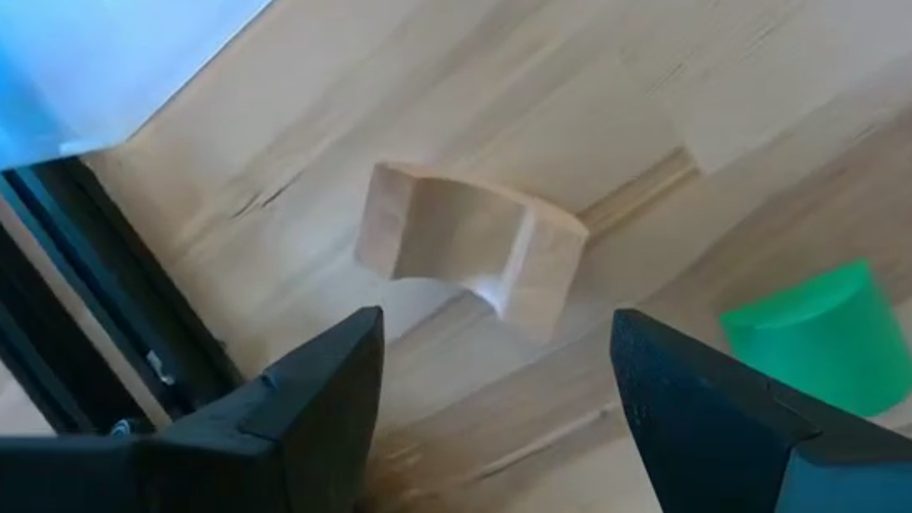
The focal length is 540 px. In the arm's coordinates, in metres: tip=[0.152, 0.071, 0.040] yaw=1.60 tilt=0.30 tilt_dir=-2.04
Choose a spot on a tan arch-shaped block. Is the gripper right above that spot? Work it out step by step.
Tan arch-shaped block: pixel (463, 231)
Where the gripper would land: (535, 279)
Gap right in the picture ≈ -0.021 m
Gap up in the picture ≈ 0.013 m
Picture right, in the arm's axes = (cos(yaw), sin(yaw)) = (cos(1.60), sin(1.60)) = (-0.029, 1.000)
Picture up, in the arm's axes = (-sin(yaw), cos(yaw)) = (-1.000, -0.029)
Move = gap right * picture right + gap up * picture up = -0.021 * (-0.029, 1.000) + 0.013 * (-1.000, -0.029) = (-0.012, -0.021) m
Goal = tip + move = (0.152, 0.071) + (-0.012, -0.021) = (0.140, 0.050) m
Distance to move = sqrt((-0.012)^2 + (-0.021)^2) = 0.024 m
Lined up (within 0.02 m)? 0.024 >= 0.02, so no
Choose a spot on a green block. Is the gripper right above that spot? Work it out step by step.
Green block: pixel (816, 336)
Where the gripper would land: (535, 279)
Gap right in the picture ≈ 0.071 m
Gap up in the picture ≈ -0.010 m
Picture right, in the arm's axes = (cos(yaw), sin(yaw)) = (cos(1.60), sin(1.60)) = (-0.029, 1.000)
Picture up, in the arm's axes = (-sin(yaw), cos(yaw)) = (-1.000, -0.029)
Move = gap right * picture right + gap up * picture up = 0.071 * (-0.029, 1.000) + (-0.010) * (-1.000, -0.029) = (0.008, 0.071) m
Goal = tip + move = (0.152, 0.071) + (0.008, 0.071) = (0.160, 0.142) m
Distance to move = sqrt(0.008^2 + 0.071^2) = 0.071 m
Lined up (within 0.02 m)? 0.071 >= 0.02, so no
